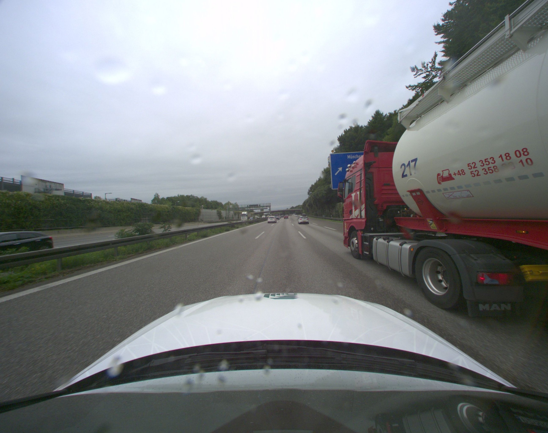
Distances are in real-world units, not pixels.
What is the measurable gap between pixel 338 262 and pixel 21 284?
813cm

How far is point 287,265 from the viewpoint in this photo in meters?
6.24

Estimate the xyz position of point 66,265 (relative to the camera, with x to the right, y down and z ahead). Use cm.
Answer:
(-641, 150, 621)

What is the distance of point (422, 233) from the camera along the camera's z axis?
238 inches

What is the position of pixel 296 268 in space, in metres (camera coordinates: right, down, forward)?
(0.54, 1.53, 6.00)

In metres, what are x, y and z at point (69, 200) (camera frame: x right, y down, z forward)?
(-26.72, -1.87, 26.26)

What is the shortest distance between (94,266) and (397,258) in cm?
880

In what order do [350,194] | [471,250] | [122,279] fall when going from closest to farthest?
[471,250], [122,279], [350,194]

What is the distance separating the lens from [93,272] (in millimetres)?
5877

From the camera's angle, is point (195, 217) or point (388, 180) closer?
point (388, 180)

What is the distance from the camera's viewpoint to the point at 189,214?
188 feet

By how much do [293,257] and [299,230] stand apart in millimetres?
13826

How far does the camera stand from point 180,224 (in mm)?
49480

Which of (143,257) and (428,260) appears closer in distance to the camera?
(428,260)

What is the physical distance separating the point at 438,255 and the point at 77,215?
37.6m

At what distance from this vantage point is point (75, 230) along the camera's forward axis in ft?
82.4

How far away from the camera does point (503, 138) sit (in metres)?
2.33

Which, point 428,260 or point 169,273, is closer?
point 428,260

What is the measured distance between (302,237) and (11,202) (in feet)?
63.2

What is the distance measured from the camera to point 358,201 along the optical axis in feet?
22.3

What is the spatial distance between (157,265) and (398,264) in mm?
6864

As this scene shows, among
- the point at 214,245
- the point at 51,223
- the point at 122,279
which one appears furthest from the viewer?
the point at 51,223

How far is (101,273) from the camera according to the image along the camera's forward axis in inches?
225
